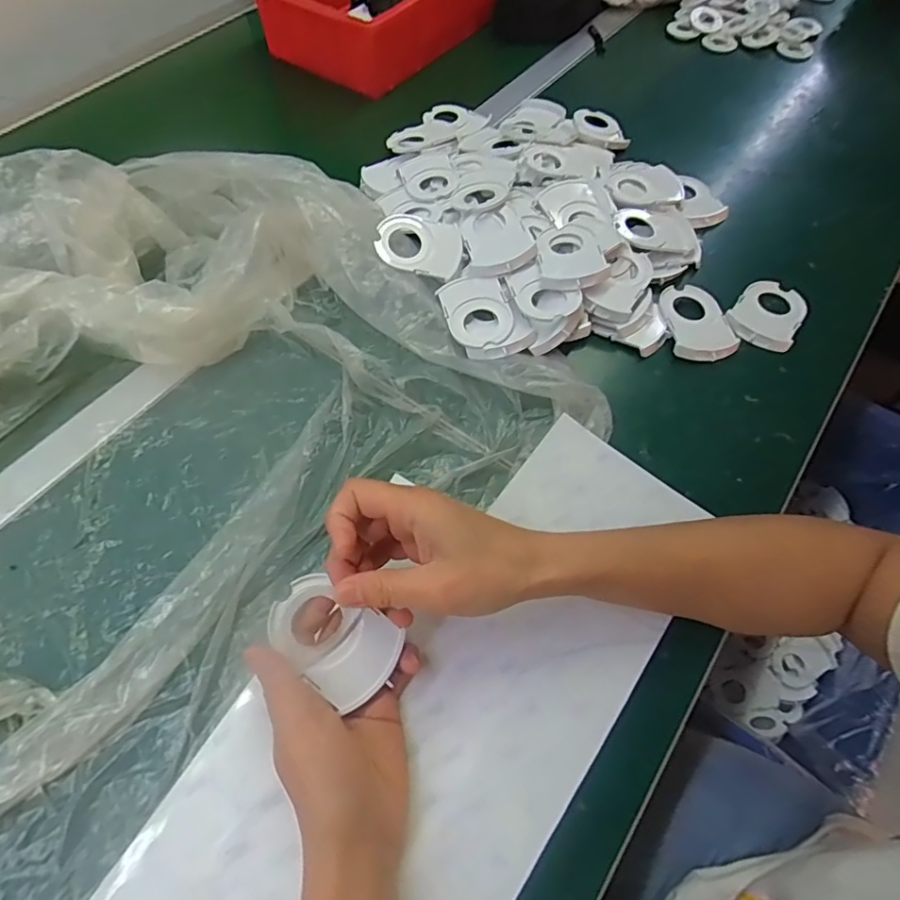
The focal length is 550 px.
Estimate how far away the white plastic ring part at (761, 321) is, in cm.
49.4
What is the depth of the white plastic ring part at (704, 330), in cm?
48.3
